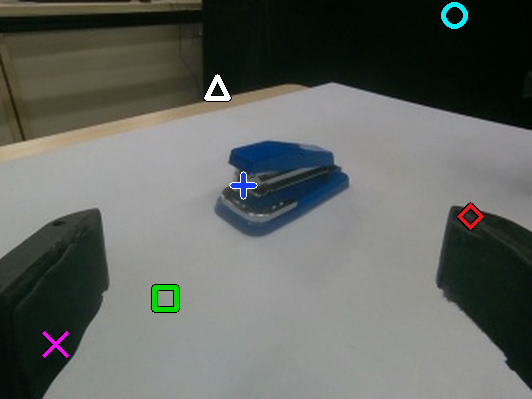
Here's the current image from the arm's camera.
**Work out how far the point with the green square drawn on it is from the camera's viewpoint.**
About 0.222 m

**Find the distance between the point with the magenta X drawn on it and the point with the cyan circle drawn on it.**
About 0.992 m

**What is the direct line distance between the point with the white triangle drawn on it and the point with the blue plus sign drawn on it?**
About 1.390 m

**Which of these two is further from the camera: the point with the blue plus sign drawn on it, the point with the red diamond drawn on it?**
The point with the blue plus sign drawn on it

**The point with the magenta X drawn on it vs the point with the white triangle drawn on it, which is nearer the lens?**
The point with the magenta X drawn on it

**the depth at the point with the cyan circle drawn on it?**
About 0.831 m

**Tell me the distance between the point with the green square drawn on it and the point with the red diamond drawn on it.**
About 0.185 m

